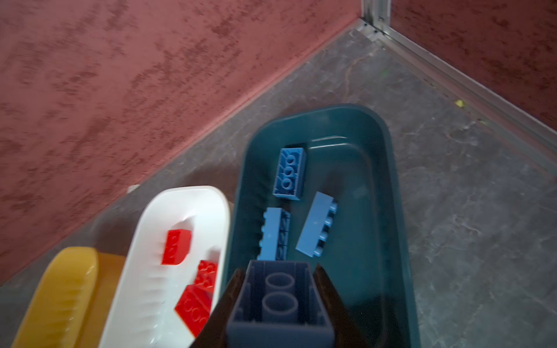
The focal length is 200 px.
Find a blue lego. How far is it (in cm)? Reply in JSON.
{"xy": [318, 224], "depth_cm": 21.0}
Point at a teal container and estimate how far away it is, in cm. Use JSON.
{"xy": [343, 137], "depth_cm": 25.2}
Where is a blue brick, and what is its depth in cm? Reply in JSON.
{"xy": [273, 243], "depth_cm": 22.3}
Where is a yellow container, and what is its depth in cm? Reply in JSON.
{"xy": [64, 319], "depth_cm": 35.5}
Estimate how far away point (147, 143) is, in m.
0.406
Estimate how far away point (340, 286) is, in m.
0.207
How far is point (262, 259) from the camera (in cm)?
22.1
